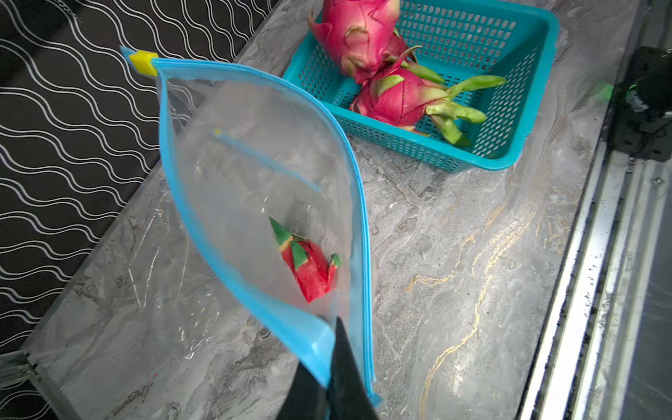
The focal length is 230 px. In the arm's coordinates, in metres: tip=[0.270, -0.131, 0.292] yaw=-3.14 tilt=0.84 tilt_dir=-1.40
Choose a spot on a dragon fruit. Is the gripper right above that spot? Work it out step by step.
Dragon fruit: pixel (397, 98)
Going straight down, the gripper lands at: (366, 301)
Gap right in the picture ≈ 0.065 m
Gap up in the picture ≈ 0.261 m
Picture right, in the arm's axes = (cos(yaw), sin(yaw)) = (cos(-3.14), sin(-3.14)) = (-1.000, -0.002)
Picture up, in the arm's axes = (-sin(yaw), cos(yaw)) = (0.002, -1.000)
Move = gap right × picture right + gap up × picture up = 0.065 × (-1.000, -0.002) + 0.261 × (0.002, -1.000) = (-0.064, -0.261) m
Goal = tip + move = (0.270, -0.131) + (-0.064, -0.261) = (0.206, -0.392) m
Length of the move = √((-0.064)² + (-0.261)²) = 0.269 m
Lined up (within 0.02 m)? 0.269 ≥ 0.02, so no
